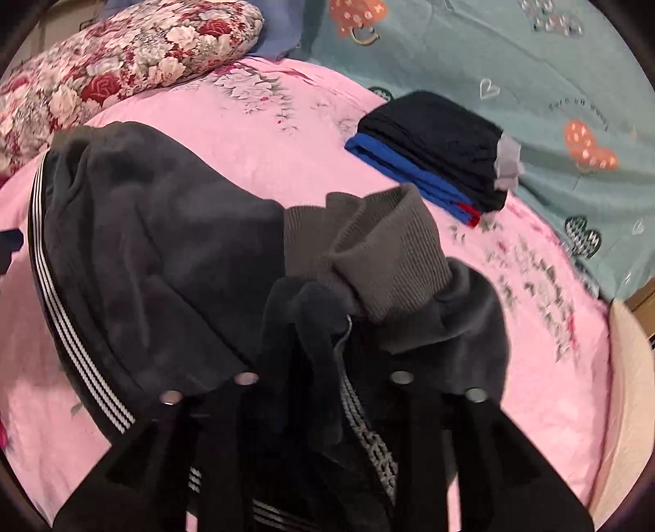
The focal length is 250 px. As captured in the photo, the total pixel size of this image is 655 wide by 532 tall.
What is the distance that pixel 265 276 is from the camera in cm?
13.8

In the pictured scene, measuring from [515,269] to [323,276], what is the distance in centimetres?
32.7

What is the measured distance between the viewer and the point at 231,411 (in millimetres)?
63

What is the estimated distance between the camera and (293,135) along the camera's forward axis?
30.2cm

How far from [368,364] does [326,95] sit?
487 mm

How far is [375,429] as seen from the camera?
2.64 inches

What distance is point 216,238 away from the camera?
0.460ft

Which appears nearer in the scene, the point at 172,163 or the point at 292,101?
the point at 172,163

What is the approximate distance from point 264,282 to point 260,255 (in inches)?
0.63

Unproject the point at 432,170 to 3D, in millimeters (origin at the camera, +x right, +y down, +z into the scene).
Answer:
(138, -125, 284)

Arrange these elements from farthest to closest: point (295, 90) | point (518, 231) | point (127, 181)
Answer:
point (295, 90) → point (518, 231) → point (127, 181)

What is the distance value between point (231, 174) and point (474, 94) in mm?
489

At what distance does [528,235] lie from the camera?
354mm

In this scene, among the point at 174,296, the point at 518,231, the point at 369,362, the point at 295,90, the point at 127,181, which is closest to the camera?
the point at 369,362

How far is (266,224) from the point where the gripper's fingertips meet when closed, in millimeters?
75

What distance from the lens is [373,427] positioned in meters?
0.07

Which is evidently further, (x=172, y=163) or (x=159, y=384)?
(x=172, y=163)

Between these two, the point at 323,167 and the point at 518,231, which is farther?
the point at 518,231

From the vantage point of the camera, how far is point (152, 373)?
0.10 metres

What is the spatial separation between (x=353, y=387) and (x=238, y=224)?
4.47 inches

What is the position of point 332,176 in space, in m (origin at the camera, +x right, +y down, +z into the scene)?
(0.010, -0.103, 0.271)

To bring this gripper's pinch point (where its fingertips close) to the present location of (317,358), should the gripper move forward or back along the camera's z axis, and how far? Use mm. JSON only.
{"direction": "back", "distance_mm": 34}

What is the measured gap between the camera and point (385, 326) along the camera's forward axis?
119 millimetres

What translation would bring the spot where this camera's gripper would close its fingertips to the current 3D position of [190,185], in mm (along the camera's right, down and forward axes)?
(-97, -95, 27)

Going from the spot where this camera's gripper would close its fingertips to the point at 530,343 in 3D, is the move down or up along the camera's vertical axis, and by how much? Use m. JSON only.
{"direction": "down", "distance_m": 0.058}

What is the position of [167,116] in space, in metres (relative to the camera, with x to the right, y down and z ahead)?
(-0.232, -0.226, 0.270)

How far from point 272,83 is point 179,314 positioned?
1.579ft
